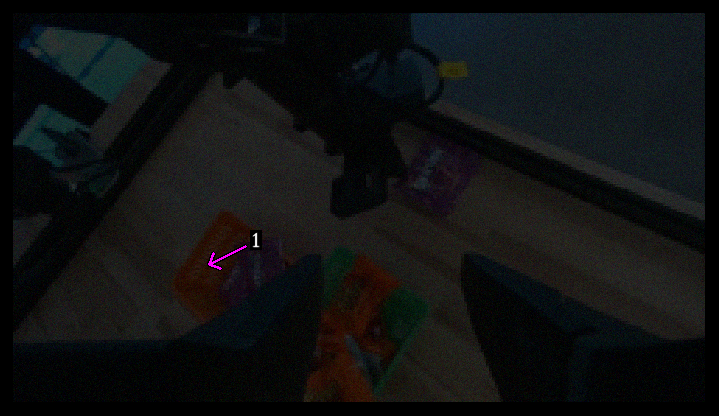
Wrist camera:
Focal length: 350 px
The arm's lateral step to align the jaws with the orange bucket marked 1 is 20.8 centimeters left.
